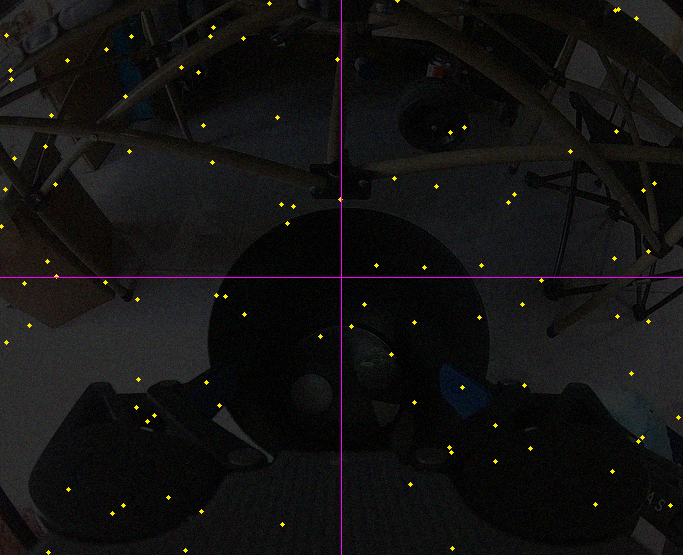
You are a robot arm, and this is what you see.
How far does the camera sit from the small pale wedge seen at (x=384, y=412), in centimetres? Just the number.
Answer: 43.3
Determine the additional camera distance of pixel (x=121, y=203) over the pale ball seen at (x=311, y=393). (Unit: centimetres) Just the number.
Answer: 18.9
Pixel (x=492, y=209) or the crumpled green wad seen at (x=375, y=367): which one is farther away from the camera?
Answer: pixel (x=492, y=209)
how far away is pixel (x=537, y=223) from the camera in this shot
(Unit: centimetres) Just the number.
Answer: 61.5
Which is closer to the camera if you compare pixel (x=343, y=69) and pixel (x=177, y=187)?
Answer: pixel (x=343, y=69)
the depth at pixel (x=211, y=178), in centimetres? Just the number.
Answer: 65.2
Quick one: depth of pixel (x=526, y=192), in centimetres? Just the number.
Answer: 65.5
